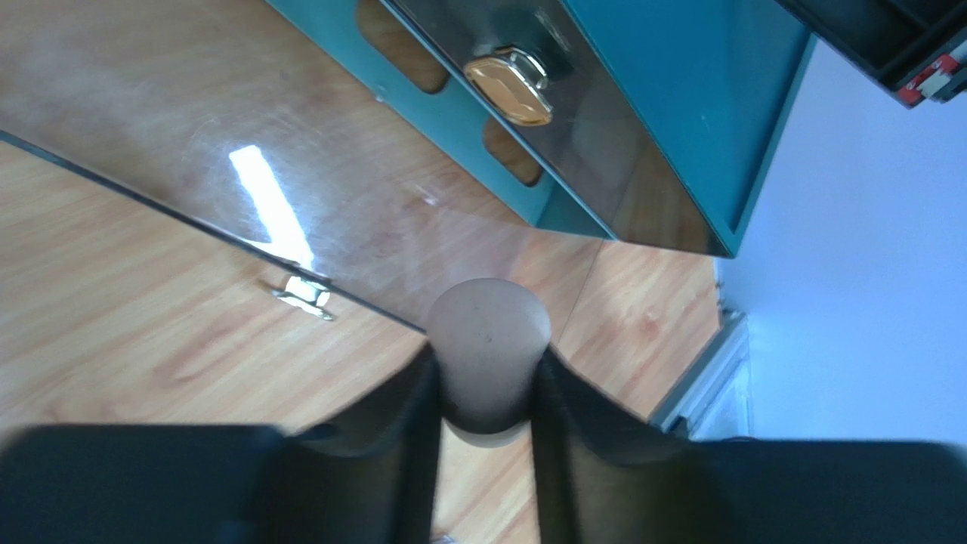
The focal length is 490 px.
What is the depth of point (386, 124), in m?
0.30
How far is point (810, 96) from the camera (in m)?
0.52
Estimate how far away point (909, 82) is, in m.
0.20
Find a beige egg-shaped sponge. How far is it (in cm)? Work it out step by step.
Location: (488, 346)
Endpoints: (459, 437), (501, 280)
Span in pixels = √((501 - 459)² + (437 - 280)²) = 163 px
Real span ≈ 4.2 cm
Depth = focal length × real span / span in pixels = 490 × 4.2 / 163 = 12.6 cm
